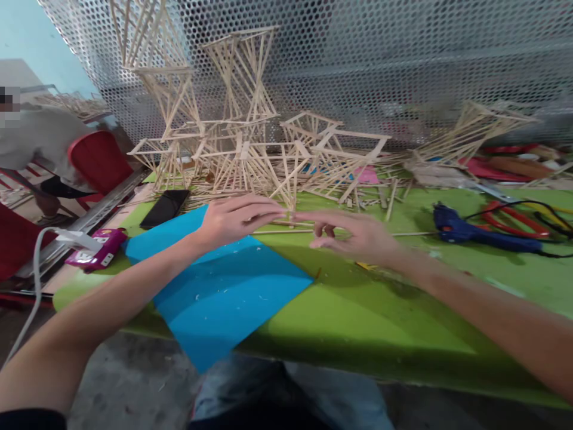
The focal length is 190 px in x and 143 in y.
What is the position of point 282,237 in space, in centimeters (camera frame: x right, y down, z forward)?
(-0.9, 5.8, 36.8)

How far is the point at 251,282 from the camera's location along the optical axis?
0.939 feet

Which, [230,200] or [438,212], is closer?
[230,200]

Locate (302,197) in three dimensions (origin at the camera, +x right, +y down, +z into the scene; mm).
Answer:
(33, -56, 475)

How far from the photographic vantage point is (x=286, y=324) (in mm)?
256

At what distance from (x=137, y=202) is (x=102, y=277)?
0.845ft

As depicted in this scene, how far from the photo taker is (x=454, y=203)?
0.50m

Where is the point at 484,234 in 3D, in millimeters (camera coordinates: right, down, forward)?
(304, 43, 399)

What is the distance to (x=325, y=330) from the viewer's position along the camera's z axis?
26.0 centimetres

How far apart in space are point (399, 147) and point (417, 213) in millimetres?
336

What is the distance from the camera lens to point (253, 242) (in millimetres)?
347

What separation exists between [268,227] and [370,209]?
22.3cm

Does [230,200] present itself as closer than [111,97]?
Yes

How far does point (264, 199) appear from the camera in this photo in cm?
24.3

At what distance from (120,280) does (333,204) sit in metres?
0.44

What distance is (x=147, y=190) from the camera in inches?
17.48

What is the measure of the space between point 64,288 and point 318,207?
0.52m

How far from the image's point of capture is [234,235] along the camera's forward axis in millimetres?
246

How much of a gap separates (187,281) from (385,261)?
28.0 centimetres

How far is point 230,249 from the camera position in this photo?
0.33m
